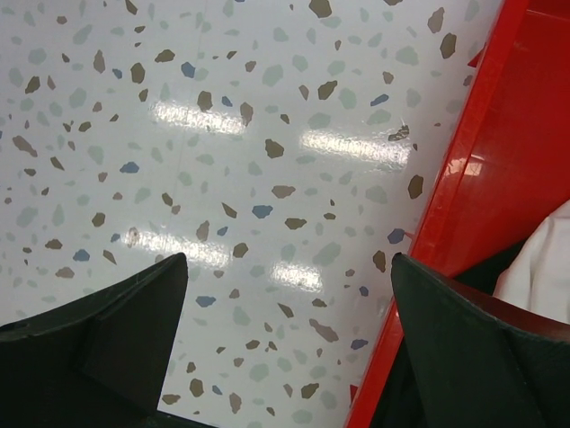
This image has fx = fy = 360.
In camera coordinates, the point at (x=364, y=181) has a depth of 30.8 centimeters.
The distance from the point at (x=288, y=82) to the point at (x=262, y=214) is 11.9 centimeters.
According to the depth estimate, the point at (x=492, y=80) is 21.6 centimeters from the camera.
